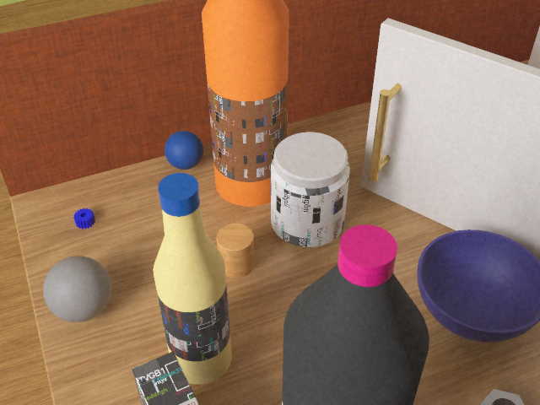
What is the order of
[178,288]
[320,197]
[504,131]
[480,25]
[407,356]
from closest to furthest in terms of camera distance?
[407,356], [178,288], [504,131], [320,197], [480,25]

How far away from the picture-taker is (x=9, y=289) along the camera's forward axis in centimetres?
168.9

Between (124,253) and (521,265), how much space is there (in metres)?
0.43

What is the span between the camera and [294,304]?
417 millimetres

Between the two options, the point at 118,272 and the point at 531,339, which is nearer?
the point at 531,339

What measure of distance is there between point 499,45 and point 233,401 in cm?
82.2

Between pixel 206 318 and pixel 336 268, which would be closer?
pixel 336 268

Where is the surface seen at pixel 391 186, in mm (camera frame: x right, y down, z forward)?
(144, -19, 806)

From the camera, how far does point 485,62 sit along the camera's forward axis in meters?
0.64

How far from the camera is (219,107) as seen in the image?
0.73 meters

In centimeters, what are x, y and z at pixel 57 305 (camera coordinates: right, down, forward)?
(-20.6, 10.0, 65.9)

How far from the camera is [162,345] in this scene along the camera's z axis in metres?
0.68

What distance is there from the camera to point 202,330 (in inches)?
23.13

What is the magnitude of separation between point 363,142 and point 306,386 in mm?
549

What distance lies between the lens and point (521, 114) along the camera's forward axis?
25.38 inches

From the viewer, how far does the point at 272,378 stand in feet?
2.14

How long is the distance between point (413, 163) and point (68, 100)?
465 millimetres
